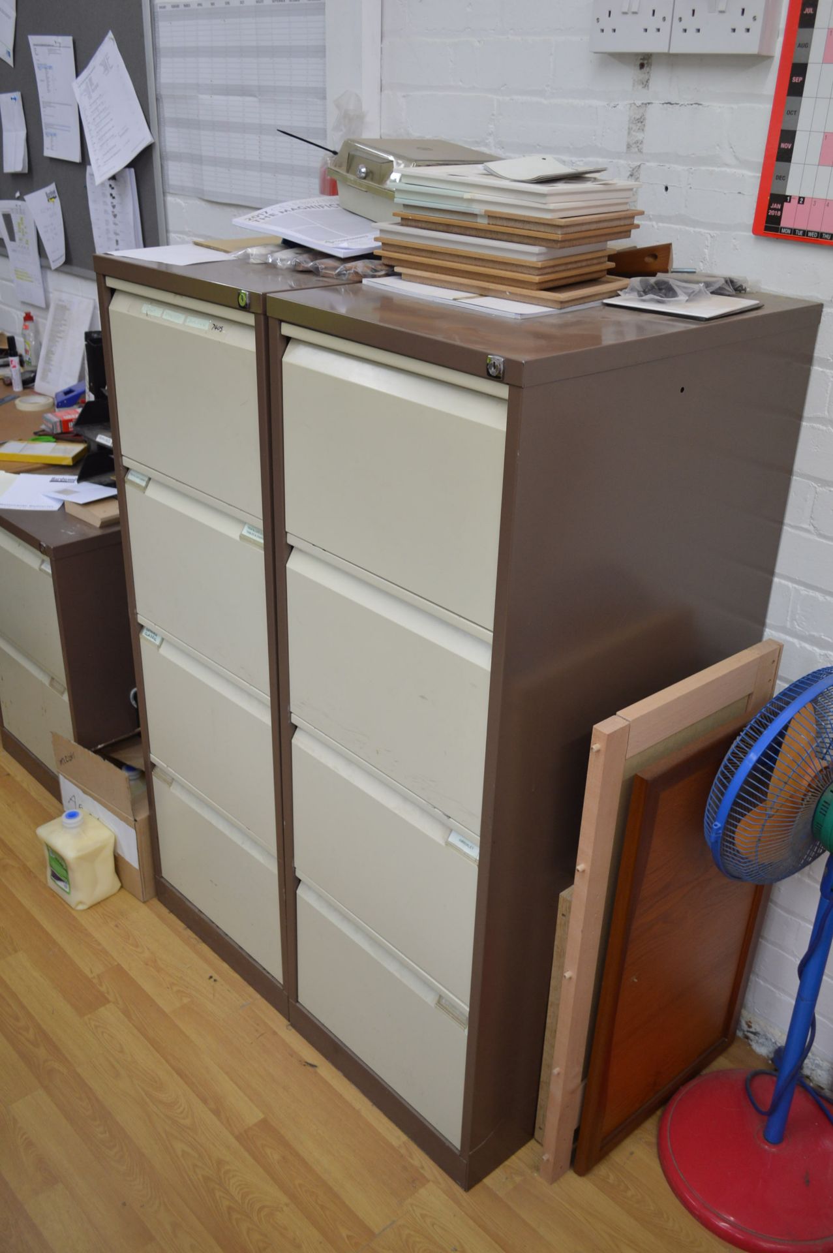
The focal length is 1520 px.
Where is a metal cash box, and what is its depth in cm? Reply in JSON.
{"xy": [385, 167], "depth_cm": 231.6}
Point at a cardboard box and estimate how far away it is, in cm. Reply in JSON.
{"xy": [109, 810], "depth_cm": 288.4}
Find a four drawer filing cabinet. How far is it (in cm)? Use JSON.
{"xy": [424, 634], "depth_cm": 208.8}
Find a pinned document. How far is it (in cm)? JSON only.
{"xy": [110, 111], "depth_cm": 339.1}
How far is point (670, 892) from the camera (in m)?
2.24
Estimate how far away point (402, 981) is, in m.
2.35
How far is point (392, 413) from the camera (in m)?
2.01
